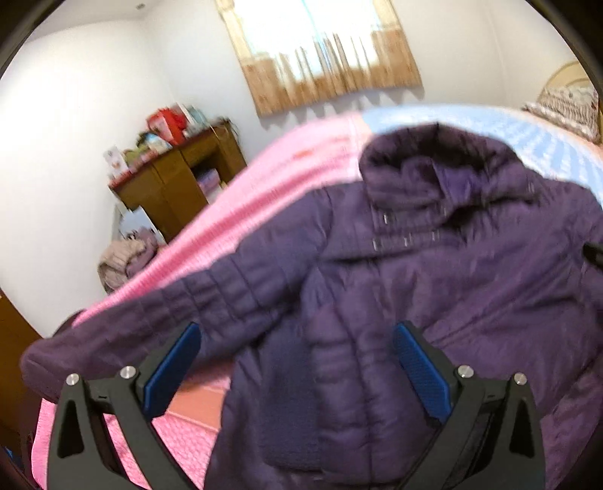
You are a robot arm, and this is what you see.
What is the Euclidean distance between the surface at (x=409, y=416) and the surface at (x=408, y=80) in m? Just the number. 2.12
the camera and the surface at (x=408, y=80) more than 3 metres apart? no
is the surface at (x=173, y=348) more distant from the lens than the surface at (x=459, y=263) no
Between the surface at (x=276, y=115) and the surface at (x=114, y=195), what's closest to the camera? surface at (x=114, y=195)
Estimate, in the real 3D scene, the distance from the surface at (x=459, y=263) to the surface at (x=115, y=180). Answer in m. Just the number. 1.99
